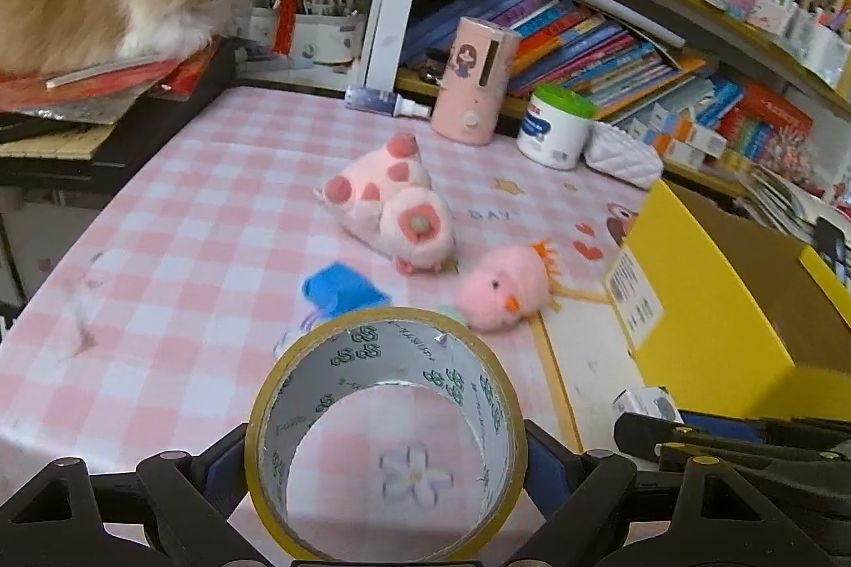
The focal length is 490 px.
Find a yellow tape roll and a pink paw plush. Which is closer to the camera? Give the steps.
Yellow tape roll: at (355, 351), depth: about 15.4 cm
Pink paw plush: at (381, 198), depth: about 35.6 cm
Compare the depths: 15.4 < 35.6
Closer: yellow tape roll
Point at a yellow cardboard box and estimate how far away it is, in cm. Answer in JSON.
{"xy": [733, 316], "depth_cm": 25.7}
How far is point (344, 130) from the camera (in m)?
0.576
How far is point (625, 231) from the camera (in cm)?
54.4
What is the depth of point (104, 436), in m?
0.226
